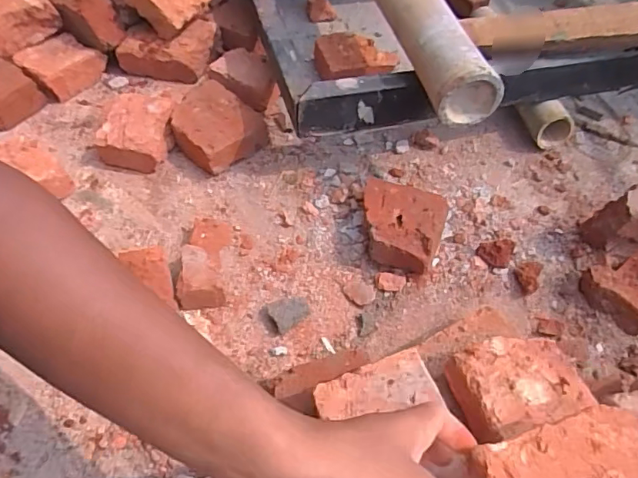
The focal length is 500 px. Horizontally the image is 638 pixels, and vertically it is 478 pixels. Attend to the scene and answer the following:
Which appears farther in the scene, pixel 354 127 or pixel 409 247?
pixel 354 127

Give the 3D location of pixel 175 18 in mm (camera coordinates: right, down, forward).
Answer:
(-213, -331, 769)

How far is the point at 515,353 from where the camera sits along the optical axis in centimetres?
45.8

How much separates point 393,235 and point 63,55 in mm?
565

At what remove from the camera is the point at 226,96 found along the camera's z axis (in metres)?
0.73

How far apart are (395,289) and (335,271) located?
0.259 ft

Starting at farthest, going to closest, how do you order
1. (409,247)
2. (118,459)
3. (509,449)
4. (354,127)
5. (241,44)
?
(241,44) → (354,127) → (409,247) → (118,459) → (509,449)

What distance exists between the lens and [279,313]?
575 mm

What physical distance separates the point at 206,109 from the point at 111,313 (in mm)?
491

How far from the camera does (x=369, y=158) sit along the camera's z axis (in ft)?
2.42

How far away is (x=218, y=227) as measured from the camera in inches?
25.37

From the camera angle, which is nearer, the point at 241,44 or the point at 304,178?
the point at 304,178

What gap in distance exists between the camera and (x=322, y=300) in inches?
23.77

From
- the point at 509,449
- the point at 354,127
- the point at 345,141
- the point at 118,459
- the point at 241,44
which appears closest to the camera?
the point at 509,449

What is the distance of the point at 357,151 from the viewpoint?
0.75 meters

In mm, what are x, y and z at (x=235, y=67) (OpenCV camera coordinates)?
(-130, -268, 795)

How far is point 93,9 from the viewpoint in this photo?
75.8 cm

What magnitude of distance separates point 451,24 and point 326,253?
31.3 centimetres

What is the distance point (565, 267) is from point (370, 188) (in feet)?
0.86

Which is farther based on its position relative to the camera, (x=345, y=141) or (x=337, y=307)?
(x=345, y=141)

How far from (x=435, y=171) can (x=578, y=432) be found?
452mm

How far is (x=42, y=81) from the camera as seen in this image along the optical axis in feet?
2.48

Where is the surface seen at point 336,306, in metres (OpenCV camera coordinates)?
(0.022, 0.080, 0.599)
